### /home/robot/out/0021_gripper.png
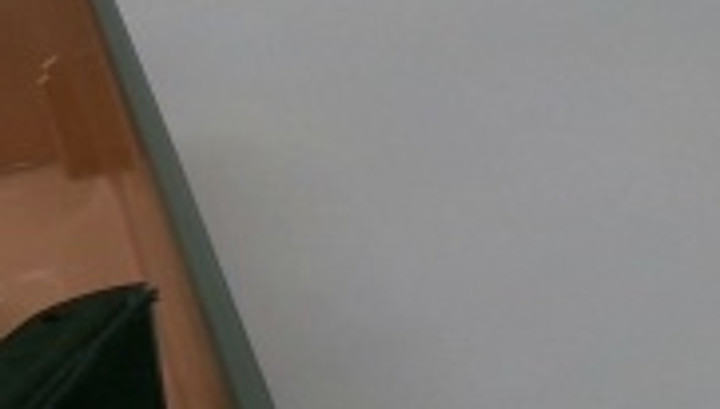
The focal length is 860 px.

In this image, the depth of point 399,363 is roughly 22.1 cm.
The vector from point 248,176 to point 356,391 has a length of 9.1 cm.
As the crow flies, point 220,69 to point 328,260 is 10.8 cm.
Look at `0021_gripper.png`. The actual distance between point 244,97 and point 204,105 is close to 1.4 cm.
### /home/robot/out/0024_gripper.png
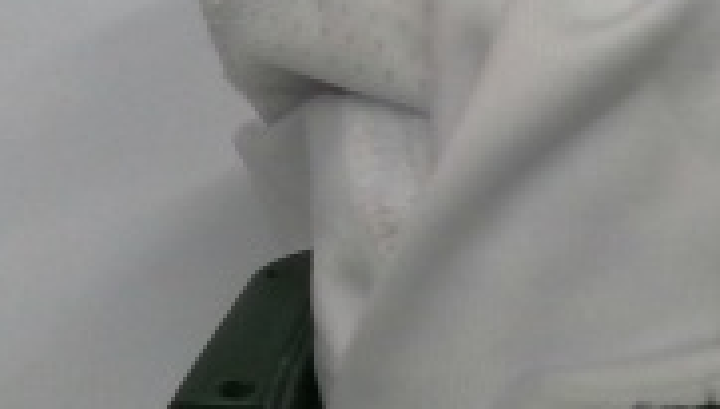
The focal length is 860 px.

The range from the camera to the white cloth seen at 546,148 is 7.9 cm.
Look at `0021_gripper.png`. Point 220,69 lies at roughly 32.6 cm from the camera.
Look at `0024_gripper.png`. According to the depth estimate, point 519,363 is 7.8 cm from the camera.
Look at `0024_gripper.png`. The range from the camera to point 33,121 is 15.0 cm.
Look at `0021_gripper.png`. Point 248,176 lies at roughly 27.9 cm from the camera.
